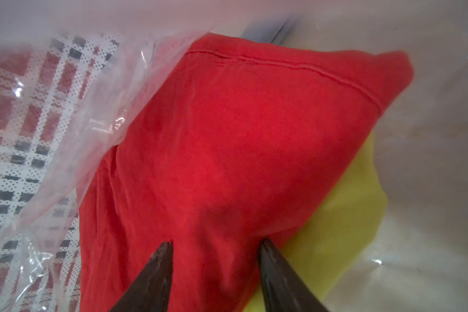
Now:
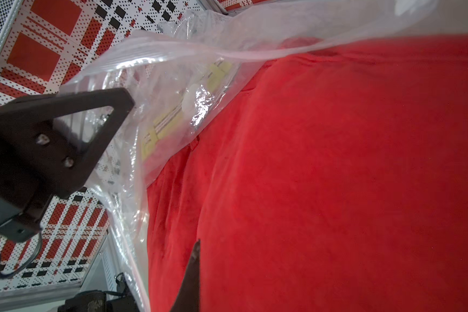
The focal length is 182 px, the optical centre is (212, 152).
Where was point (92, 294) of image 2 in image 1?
out of view
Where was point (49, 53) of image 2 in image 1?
[1, 96]
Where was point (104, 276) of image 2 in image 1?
out of view
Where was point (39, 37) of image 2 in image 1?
out of view
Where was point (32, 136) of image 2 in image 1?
out of view
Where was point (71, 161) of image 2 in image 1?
out of view
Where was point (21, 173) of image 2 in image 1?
out of view
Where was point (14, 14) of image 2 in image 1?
out of view
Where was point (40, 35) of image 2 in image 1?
out of view
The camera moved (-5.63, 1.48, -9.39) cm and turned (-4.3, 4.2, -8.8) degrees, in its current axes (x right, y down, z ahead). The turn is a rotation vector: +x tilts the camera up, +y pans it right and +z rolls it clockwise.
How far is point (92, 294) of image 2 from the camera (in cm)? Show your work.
Same point in image 1: out of view, so can't triangulate
Depth by eye ≈ 35.7 cm
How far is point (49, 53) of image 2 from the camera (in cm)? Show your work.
Same point in image 1: (1, 96)
Lens distortion: small, but non-square pixels can throw off triangulation
Depth by eye ≈ 43.0 cm
